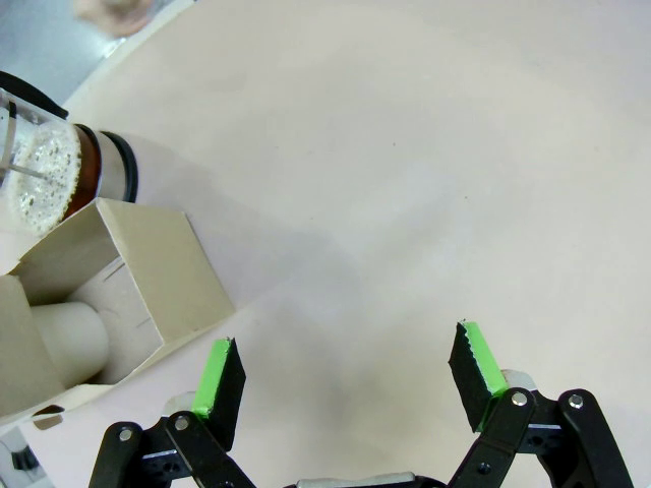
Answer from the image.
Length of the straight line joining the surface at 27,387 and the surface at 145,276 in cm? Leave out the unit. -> 9.4
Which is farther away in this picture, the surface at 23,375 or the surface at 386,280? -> surface at 386,280
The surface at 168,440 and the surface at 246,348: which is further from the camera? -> surface at 246,348
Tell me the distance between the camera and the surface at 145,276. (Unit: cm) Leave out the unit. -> 17.0
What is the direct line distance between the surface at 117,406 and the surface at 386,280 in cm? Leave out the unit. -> 24.4
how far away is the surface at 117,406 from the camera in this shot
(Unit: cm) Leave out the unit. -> 25.8
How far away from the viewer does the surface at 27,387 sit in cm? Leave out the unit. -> 13.7
